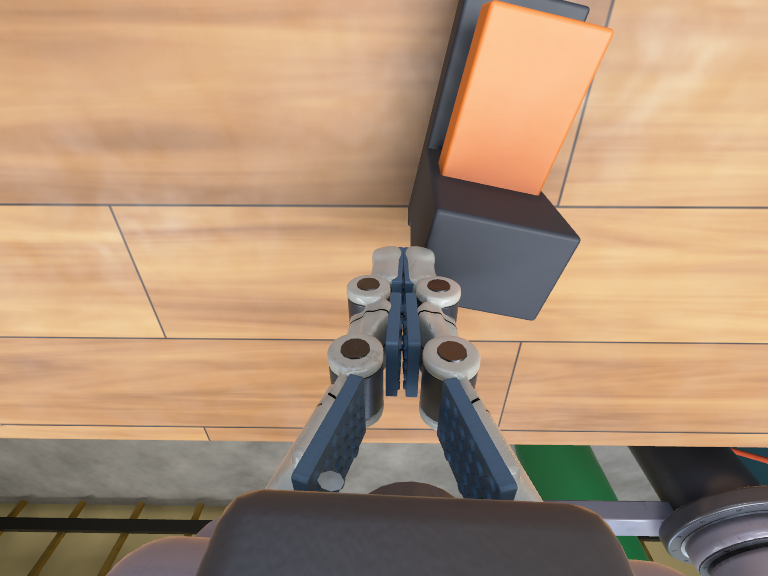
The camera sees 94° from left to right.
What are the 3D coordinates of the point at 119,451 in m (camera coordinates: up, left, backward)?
(-0.867, 1.402, -1.897)

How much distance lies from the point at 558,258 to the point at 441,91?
11.3cm

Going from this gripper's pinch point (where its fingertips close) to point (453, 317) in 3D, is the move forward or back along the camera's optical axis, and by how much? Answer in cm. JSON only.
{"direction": "back", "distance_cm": 1.9}

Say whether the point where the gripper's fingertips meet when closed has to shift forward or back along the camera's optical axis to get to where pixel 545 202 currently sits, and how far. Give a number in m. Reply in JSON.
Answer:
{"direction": "forward", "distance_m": 0.029}

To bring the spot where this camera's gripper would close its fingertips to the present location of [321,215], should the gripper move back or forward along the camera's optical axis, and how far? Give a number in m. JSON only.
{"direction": "forward", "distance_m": 0.129}

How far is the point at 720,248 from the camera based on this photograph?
0.914 feet

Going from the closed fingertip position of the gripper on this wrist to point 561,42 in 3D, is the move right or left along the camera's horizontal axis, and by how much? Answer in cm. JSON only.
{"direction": "right", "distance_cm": 6.2}

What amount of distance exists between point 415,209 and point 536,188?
6.6 cm

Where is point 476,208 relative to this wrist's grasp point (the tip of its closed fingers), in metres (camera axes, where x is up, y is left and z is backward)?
(0.033, -0.030, -0.006)

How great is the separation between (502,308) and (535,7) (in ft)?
0.474

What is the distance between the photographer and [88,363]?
0.355m

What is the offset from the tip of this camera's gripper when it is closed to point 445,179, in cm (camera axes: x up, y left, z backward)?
(5.2, -2.2, -2.9)

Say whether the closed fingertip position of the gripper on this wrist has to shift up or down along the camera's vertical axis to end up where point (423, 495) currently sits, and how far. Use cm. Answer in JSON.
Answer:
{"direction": "down", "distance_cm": 1.7}

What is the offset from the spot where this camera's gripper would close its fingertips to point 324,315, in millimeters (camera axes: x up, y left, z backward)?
(-23, 60, -179)

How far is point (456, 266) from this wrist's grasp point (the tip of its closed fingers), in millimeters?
28

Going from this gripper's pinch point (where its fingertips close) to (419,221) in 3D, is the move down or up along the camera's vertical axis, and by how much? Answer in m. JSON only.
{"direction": "up", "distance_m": 0.035}

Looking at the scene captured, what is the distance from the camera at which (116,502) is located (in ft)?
7.155

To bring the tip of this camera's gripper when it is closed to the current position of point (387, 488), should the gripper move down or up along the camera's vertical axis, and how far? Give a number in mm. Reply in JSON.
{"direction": "down", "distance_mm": 17}

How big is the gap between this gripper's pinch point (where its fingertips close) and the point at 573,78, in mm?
112

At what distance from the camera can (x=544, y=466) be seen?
4.700ft
